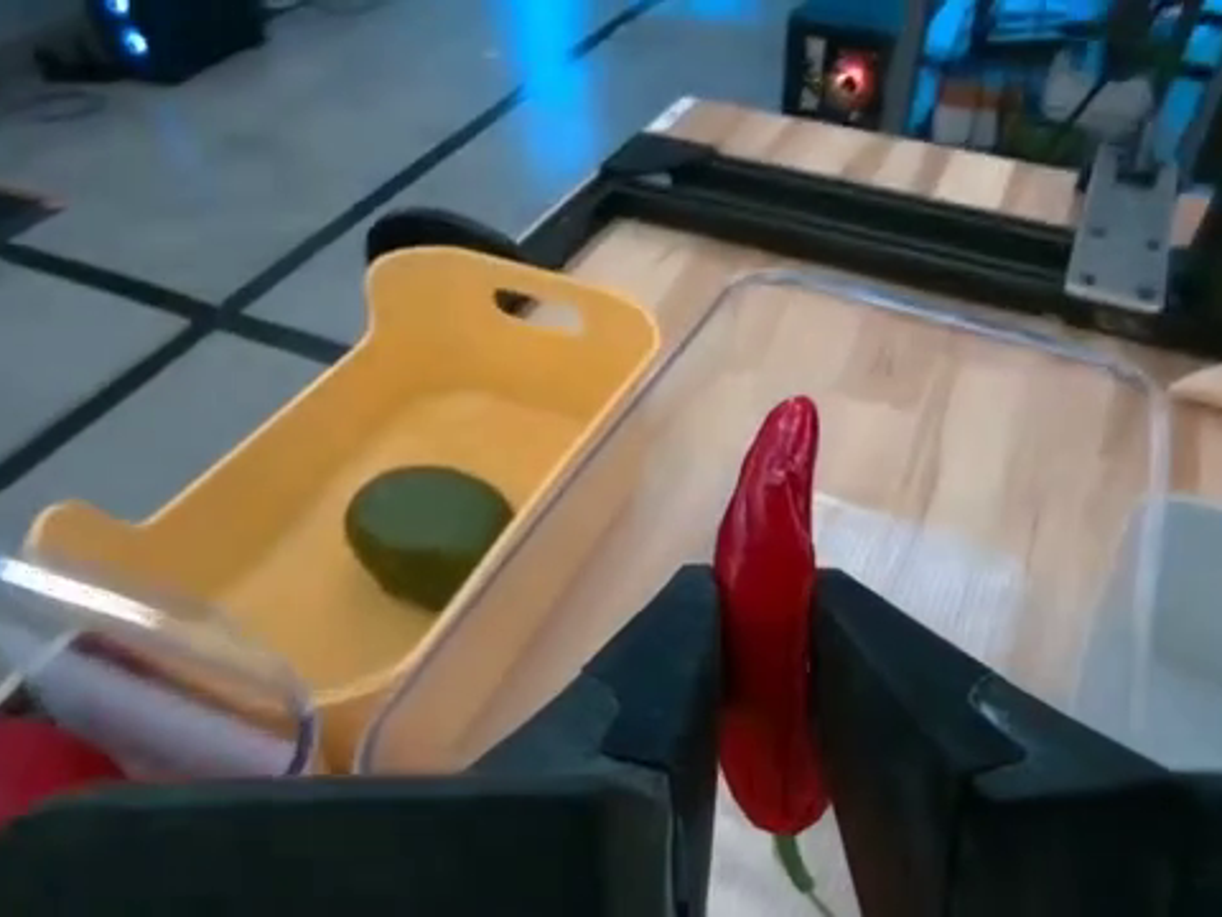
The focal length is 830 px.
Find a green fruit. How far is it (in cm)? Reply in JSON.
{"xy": [426, 520], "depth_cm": 30.8}
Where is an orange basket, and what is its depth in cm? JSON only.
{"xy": [464, 383], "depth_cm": 40.0}
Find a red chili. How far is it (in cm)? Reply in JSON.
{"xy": [767, 546], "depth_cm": 9.8}
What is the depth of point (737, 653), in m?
0.098
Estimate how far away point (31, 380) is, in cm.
172.4
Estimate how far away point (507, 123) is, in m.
2.590
